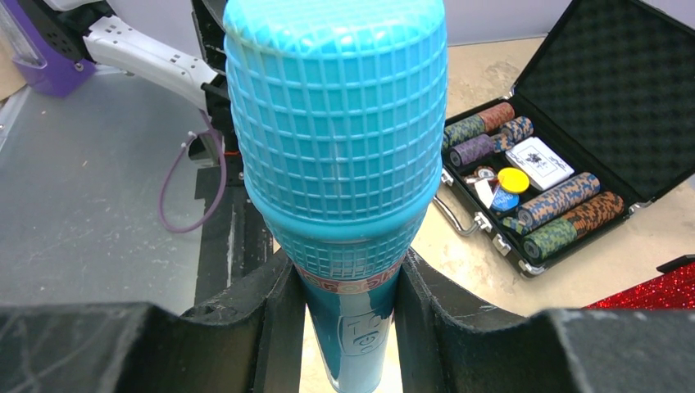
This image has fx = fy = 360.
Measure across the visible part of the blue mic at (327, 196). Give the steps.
True size ~ 3.7 cm
Edges: (250, 196), (433, 196)
Apparent size = 433 - 250 = 183 px
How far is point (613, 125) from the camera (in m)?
0.548
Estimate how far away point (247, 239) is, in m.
0.553
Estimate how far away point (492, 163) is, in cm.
60.8
